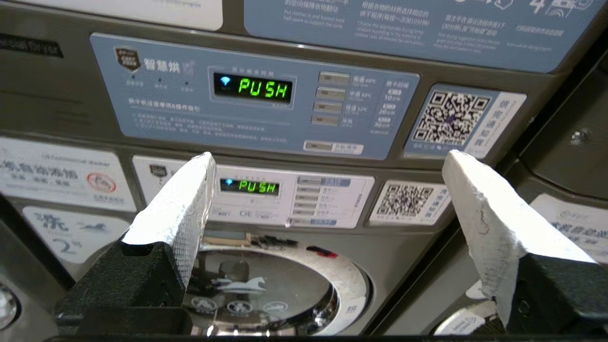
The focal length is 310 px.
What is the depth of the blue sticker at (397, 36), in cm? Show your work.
Real span ≈ 27.5 cm
Endpoints: (258, 36), (580, 36)
Span in pixels = 580 - 258 = 322 px
Distance = focal length * real span / span in pixels = 310 * 27.5 / 322 = 26.5 cm
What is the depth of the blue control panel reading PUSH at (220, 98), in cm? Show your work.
Real span ≈ 27.9 cm
Endpoints: (105, 84), (401, 121)
Span in pixels = sqrt((401 - 105)^2 + (121 - 84)^2) = 298 px
Distance = focal length * real span / span in pixels = 310 * 27.9 / 298 = 29.0 cm
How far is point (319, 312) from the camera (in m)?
0.71
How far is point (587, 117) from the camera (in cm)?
33.1
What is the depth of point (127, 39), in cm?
24.7
